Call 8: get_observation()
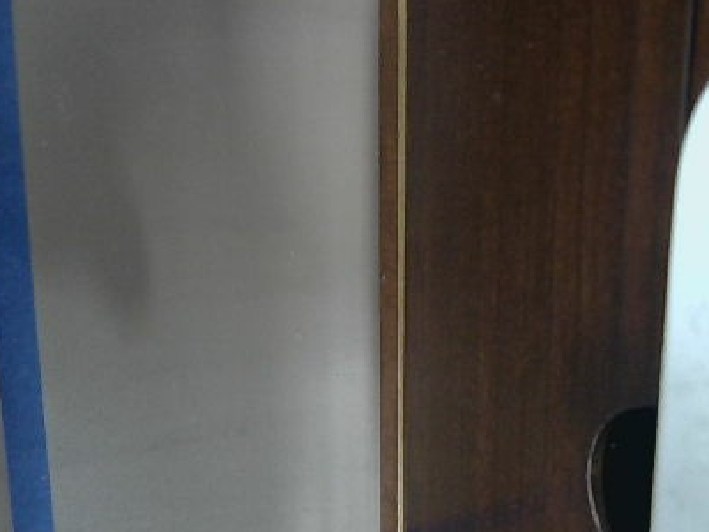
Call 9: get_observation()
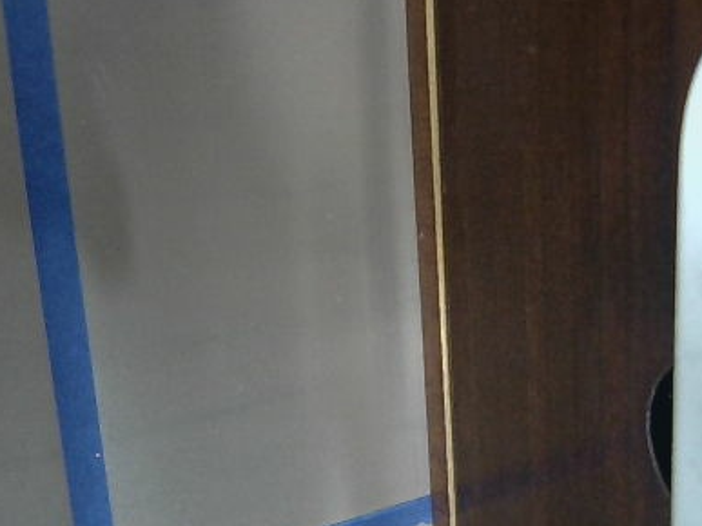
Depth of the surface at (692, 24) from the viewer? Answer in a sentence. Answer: I'd estimate 15.7 cm.
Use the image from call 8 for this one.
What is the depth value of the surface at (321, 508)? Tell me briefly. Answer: About 25.6 cm.
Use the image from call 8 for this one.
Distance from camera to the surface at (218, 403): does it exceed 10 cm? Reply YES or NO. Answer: YES.
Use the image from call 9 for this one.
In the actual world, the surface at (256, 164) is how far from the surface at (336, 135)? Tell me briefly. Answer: Estimated: 2.6 cm.
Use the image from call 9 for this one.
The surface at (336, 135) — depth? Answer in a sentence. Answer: I'd estimate 24.2 cm.
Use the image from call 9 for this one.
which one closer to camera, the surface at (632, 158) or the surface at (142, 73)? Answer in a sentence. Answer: The surface at (632, 158) is closer to the camera.
